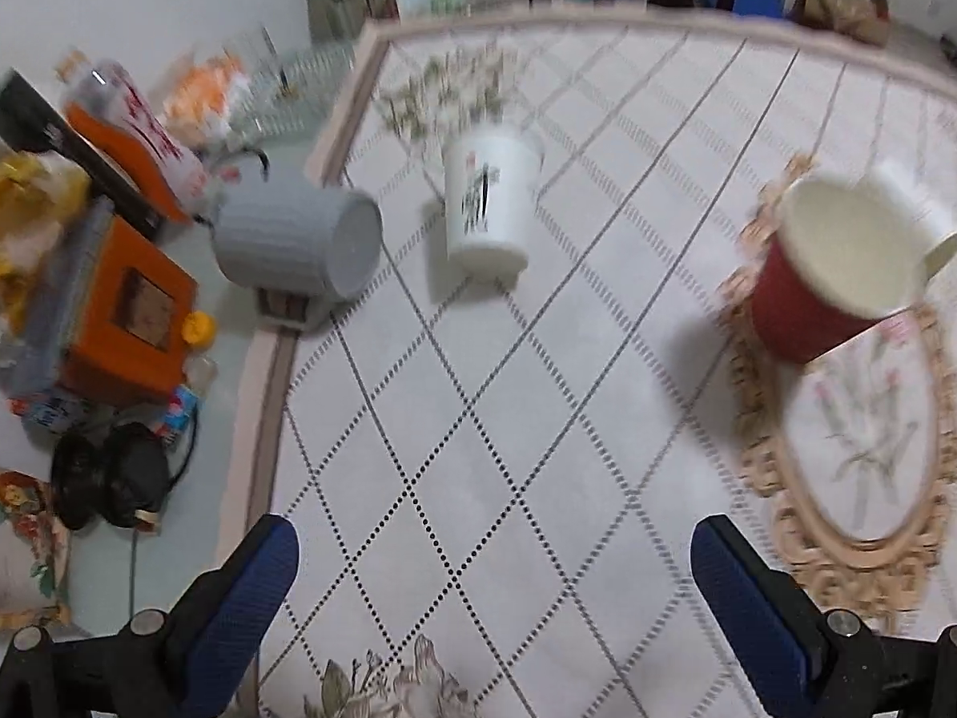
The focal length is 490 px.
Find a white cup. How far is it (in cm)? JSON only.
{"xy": [489, 163], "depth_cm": 29.2}
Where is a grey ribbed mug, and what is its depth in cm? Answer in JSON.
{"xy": [294, 235], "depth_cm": 28.4}
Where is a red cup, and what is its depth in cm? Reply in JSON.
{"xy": [846, 264], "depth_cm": 19.6}
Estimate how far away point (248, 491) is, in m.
0.309
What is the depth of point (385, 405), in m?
0.315
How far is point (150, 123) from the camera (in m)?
0.314
